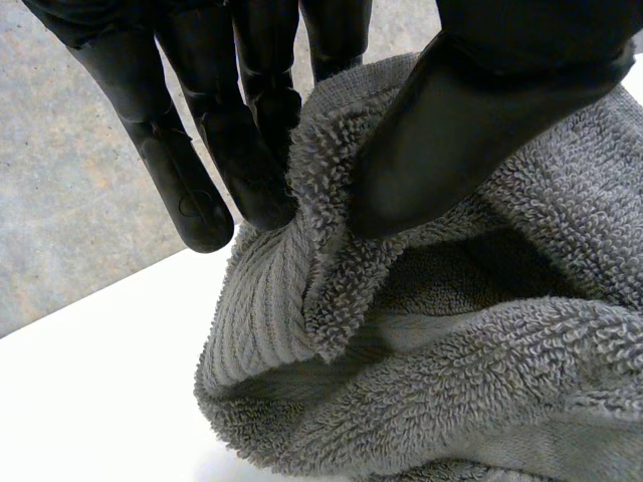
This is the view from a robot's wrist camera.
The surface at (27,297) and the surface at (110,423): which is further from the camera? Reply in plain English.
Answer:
As for the surface at (27,297) and the surface at (110,423), the farther away is the surface at (27,297).
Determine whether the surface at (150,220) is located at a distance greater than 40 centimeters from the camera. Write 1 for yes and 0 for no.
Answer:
1
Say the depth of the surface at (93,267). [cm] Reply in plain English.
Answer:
The distance from the camera to the surface at (93,267) is 57.5 centimeters.
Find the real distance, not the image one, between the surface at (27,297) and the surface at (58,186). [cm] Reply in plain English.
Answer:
The direct distance between the surface at (27,297) and the surface at (58,186) works out to 16.4 centimeters.
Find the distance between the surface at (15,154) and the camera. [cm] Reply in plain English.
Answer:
The estimated depth of the surface at (15,154) from the camera is 51.1 centimeters.
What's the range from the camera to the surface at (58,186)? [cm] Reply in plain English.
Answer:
From the viewpoint of this photo, the surface at (58,186) is 53.7 centimeters away.
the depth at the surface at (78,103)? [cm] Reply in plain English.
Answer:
Looking through the camera, the surface at (78,103) is about 52.8 centimeters away.
